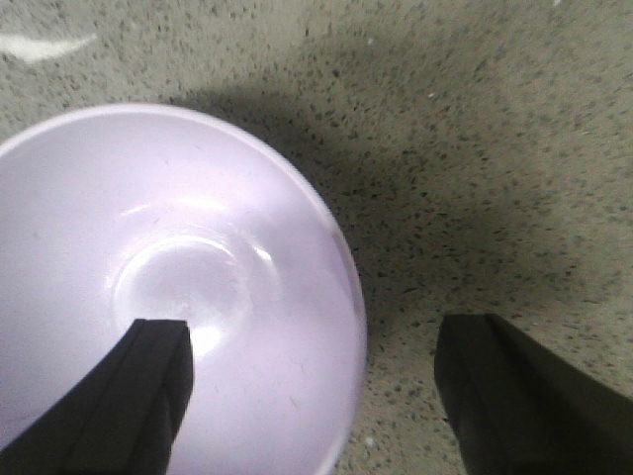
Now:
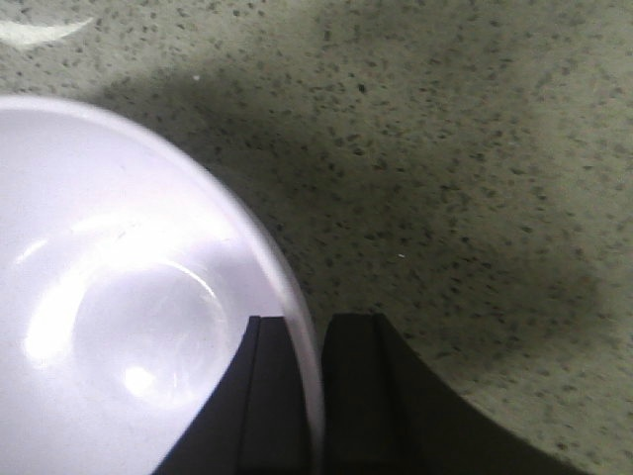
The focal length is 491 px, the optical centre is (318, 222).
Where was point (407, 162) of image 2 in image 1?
[375, 130]
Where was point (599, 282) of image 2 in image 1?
[532, 224]
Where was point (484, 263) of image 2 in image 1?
[438, 211]
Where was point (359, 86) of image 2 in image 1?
[334, 70]
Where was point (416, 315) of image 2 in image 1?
[385, 254]
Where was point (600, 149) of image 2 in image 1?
[530, 117]
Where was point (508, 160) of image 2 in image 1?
[456, 127]
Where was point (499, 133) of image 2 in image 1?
[448, 105]
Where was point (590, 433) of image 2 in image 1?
hidden
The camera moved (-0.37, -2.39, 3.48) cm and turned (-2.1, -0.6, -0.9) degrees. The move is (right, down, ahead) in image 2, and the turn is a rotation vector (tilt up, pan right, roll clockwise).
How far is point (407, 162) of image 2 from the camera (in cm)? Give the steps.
Same point in image 1: (375, 130)
Lens distortion: small
Corrected for the turn = (375, 130) rotated by (2.1, 0.6, 0.9) degrees = (382, 112)
Disparity in y = 112 - 162 = -50 px
Pixels from centre = 112 - 222 = -110 px
Depth = (focal length * move down - pixels from centre * move ahead) / disparity = (491 * (-2.39) - (-110) * 3.48) / (-50) = (-1173.49 - (-382.8)) / (-50) = -790.69 / (-50) = 15.8 cm
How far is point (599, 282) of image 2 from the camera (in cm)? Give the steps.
Same point in image 1: (532, 224)
Lens distortion: small
Corrected for the turn = (532, 224) rotated by (2.1, 0.6, 0.9) degrees = (538, 209)
Disparity in y = 209 - 282 = -73 px
Pixels from centre = 209 - 222 = -13 px
Depth = (focal length * move down - pixels from centre * move ahead) / disparity = (491 * (-2.39) - (-13) * 3.48) / (-73) = (-1173.49 - (-45.24)) / (-73) = -1128.25 / (-73) = 15.5 cm
